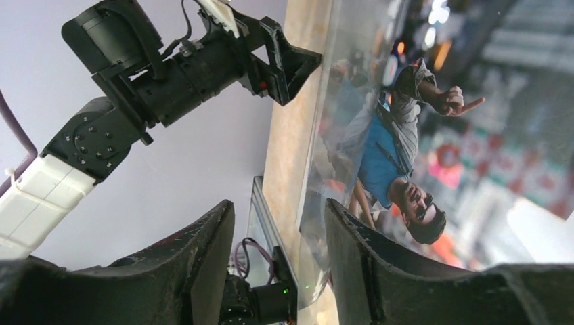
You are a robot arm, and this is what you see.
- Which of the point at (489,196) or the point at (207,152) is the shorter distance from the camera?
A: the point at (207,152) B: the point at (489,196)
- B
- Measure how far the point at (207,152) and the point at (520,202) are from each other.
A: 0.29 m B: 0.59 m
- B
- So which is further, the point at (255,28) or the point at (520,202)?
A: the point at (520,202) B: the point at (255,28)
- B
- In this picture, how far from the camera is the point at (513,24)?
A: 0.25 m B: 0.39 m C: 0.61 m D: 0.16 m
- D
